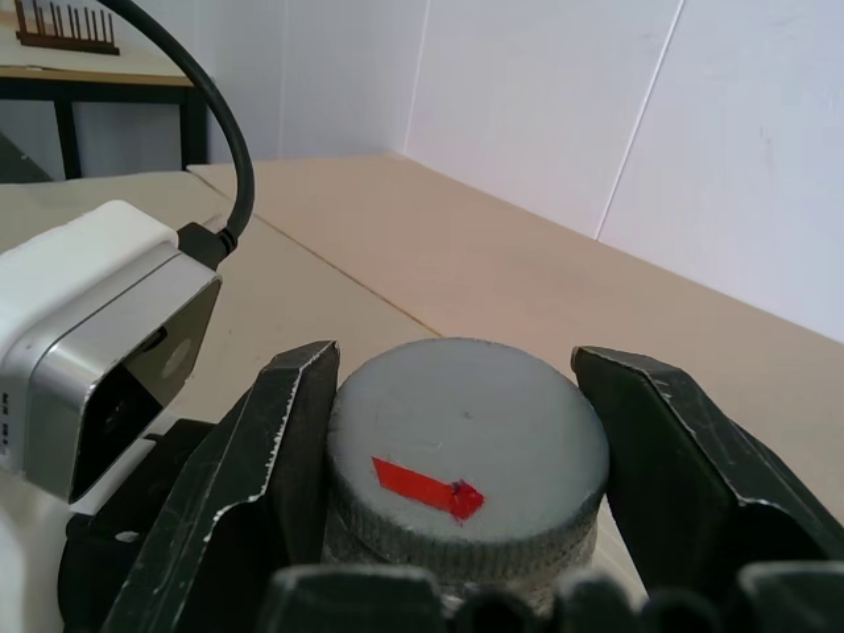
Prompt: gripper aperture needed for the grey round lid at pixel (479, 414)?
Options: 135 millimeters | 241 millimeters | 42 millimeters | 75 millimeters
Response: 42 millimeters

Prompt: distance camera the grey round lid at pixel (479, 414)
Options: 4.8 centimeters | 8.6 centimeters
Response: 8.6 centimeters

